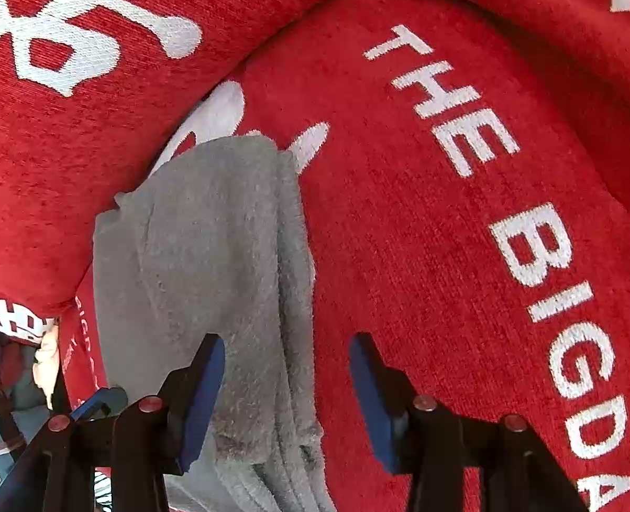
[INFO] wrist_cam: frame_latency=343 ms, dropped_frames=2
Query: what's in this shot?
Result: A two-fingered gripper is over a soft grey folded cloth lying on red fabric with white lettering.
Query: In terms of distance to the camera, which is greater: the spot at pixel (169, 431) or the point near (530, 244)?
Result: point near (530, 244)
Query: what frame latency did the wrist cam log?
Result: The logged frame latency is 343 ms.
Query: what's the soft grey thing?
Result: a folded cloth
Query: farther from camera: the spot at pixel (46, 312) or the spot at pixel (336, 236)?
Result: spot at pixel (46, 312)
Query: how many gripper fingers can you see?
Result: two
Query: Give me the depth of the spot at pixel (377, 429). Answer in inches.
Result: 3
